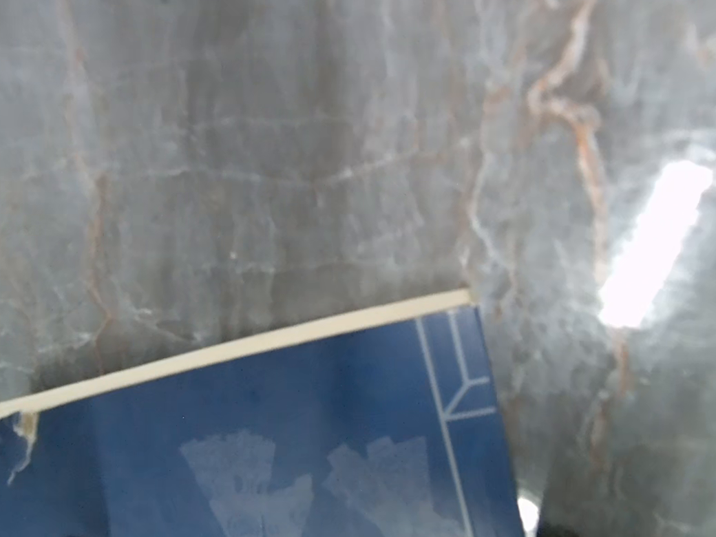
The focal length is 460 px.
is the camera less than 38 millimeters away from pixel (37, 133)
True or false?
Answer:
false
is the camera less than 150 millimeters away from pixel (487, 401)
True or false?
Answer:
true
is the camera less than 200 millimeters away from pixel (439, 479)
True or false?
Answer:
true
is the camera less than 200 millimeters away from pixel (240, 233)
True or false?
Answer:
true
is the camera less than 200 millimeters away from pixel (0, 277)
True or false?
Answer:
true
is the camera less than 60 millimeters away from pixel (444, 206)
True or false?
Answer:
false
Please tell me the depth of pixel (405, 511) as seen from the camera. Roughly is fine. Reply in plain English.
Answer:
Roughly 89 millimeters.
